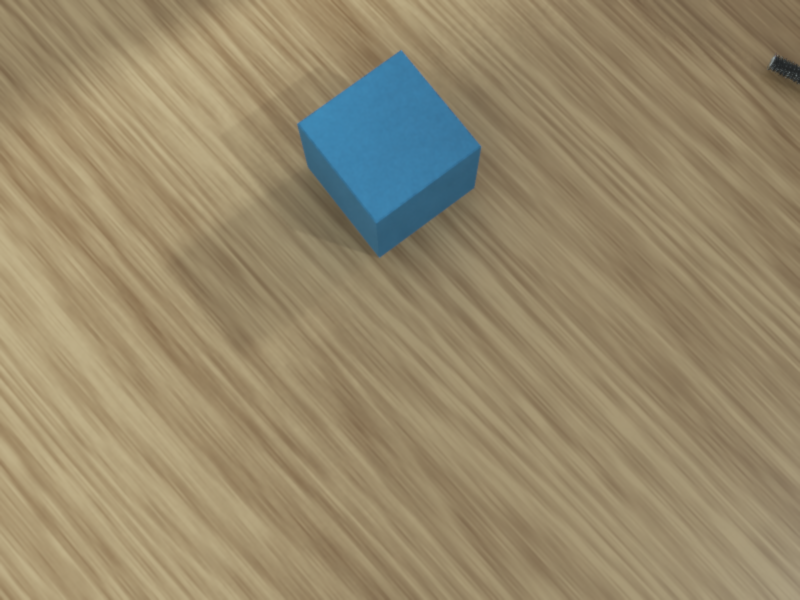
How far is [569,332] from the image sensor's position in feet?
0.954

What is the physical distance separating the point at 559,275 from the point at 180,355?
0.317 feet

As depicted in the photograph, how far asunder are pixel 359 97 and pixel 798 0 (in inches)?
4.94

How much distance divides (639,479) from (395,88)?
0.110 metres

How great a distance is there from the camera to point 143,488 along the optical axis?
0.283 meters

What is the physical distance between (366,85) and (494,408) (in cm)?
8.4

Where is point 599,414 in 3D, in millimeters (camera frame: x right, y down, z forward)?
(49, 28, 286)

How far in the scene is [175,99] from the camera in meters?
0.306

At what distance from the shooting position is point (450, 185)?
28.1 cm

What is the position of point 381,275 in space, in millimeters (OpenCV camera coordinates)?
(-5, -6, 294)

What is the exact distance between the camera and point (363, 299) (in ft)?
0.962

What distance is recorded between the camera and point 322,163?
0.908 ft

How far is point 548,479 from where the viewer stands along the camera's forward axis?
0.927ft

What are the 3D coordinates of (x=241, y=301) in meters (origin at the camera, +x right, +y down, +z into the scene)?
(-0.040, 0.000, 0.293)

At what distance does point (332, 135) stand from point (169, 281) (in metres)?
0.059

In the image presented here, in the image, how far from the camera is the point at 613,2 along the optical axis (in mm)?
311

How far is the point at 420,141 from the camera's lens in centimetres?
27.0

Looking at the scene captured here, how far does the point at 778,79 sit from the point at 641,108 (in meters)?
0.037
